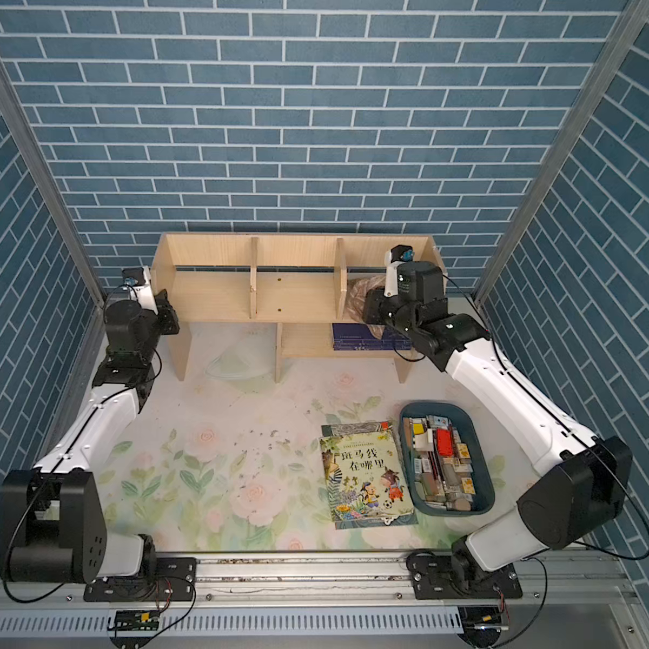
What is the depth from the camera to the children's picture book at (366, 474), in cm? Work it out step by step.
Real size ≈ 17.7 cm
Opposite edges: (326, 480), (405, 468)
Size in pixels = √((405 − 326)² + (480 − 468)²) = 80 px
Focal length ≈ 400 px
Depth = focal length × real size ÷ size in pixels = 400 × 17.7 ÷ 80 = 88.5 cm
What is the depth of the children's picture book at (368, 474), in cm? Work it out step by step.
Real size ≈ 22.8 cm
Opposite edges: (359, 421), (376, 527)
Size in pixels = √((376 − 359)² + (527 − 421)²) = 107 px
Depth = focal length × real size ÷ size in pixels = 400 × 22.8 ÷ 107 = 85.2 cm
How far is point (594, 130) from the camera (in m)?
0.831
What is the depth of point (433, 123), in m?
0.875
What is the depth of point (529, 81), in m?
0.817
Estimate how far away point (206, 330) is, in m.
1.142
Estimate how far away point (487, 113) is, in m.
0.860
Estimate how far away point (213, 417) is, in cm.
96.4
